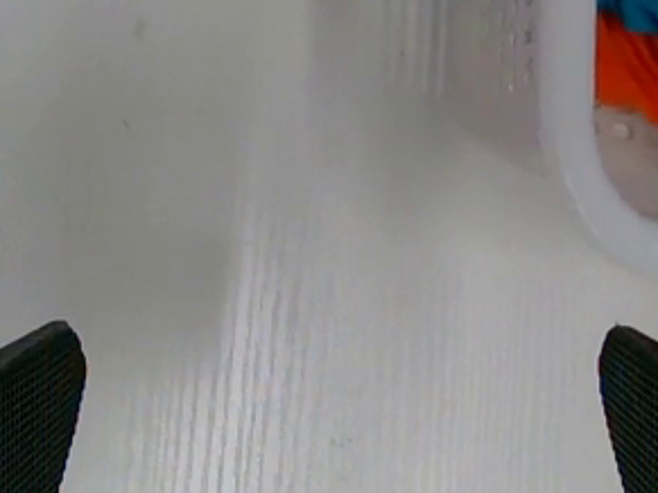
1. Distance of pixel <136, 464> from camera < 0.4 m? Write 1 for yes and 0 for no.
1
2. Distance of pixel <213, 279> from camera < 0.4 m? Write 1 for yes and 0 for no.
1
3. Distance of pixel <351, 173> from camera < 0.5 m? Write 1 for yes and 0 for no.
1
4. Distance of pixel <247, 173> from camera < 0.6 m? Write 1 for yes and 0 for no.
1
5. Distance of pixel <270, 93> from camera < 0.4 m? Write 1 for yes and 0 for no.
1
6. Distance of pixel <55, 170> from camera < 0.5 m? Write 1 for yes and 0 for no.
1
